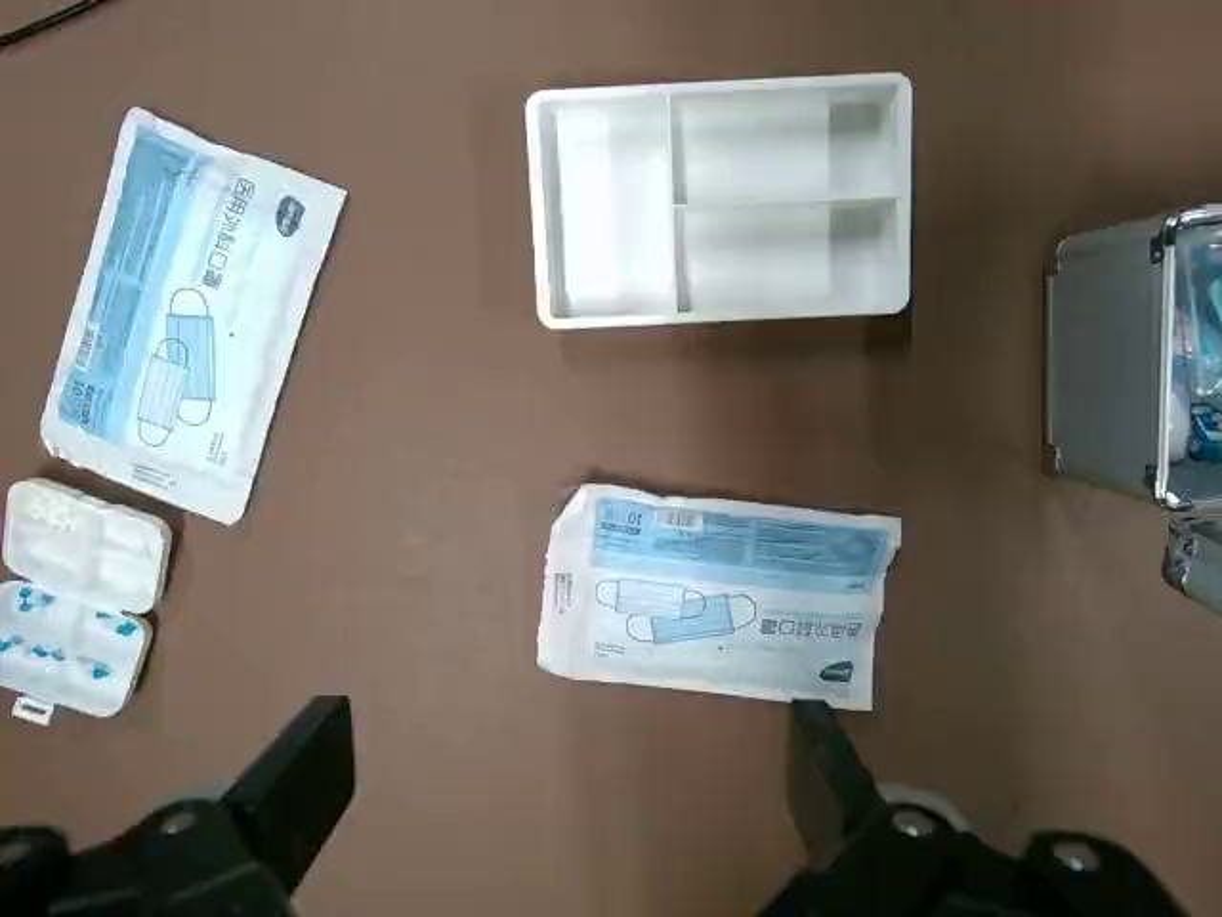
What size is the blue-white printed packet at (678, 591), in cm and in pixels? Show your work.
Actual size ≈ 24.0 cm
Endpoints: (544, 576), (880, 615)
Size in the image = sqrt((880 - 544)^2 + (615 - 576)^2) = 338 px
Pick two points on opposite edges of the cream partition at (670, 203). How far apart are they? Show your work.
Actual size ≈ 23.5 cm
Endpoints: (531, 210), (910, 193)
Size in the image = sqrt((910 - 531)^2 + (210 - 193)^2) = 379 px
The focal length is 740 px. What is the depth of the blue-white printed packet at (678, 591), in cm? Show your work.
Distance = focal length * actual size / size in the image = 740 * 24.0 / 338 = 52.5 cm
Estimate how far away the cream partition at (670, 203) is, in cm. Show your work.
Distance = focal length * actual size / size in the image = 740 * 23.5 / 379 = 45.9 cm
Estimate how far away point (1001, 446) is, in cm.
51.2
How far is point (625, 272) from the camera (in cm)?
49.6
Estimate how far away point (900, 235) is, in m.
0.459
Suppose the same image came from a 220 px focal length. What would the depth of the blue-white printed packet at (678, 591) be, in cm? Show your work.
Distance = focal length * actual size / size in the image = 220 * 24.0 / 338 = 15.6 cm
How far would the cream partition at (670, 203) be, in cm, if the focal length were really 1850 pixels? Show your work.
Distance = focal length * actual size / size in the image = 1850 * 23.5 / 379 = 114.7 cm
